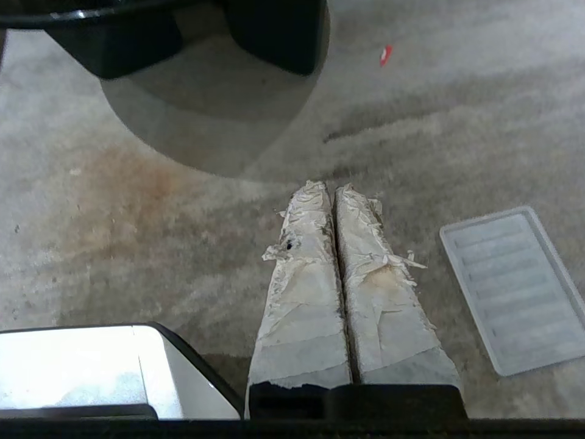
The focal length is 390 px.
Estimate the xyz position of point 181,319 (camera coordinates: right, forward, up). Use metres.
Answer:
(-0.208, 0.728, -0.187)

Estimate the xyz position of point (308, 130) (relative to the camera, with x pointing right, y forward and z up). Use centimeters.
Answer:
(3.5, 86.7, 19.7)

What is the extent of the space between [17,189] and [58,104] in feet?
0.797

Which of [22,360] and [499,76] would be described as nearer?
[22,360]

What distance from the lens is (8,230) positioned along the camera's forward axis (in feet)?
2.801

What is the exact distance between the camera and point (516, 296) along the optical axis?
2.212 feet

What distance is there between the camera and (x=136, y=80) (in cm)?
99.0

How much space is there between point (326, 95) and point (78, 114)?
61.0 centimetres

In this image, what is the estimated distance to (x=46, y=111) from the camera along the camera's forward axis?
986 mm

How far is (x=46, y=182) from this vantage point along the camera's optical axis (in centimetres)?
89.3

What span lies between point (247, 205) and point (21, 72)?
77.7 centimetres

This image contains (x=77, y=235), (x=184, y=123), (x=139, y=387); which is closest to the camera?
(x=139, y=387)

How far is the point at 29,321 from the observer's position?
76.1cm

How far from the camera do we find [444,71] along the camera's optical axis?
89.4cm

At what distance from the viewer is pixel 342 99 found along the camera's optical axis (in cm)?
89.1

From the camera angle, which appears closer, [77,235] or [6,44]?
[77,235]

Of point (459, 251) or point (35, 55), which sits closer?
point (459, 251)

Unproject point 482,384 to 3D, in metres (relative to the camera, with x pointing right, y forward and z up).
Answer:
(0.308, 0.626, -0.269)

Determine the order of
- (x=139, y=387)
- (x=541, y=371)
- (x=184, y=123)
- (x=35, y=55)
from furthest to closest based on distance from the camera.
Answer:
(x=35, y=55) > (x=184, y=123) > (x=541, y=371) > (x=139, y=387)

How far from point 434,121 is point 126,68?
2.478ft

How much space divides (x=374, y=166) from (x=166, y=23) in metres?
0.590

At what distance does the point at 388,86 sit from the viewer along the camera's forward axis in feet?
2.929

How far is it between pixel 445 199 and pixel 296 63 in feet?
1.487
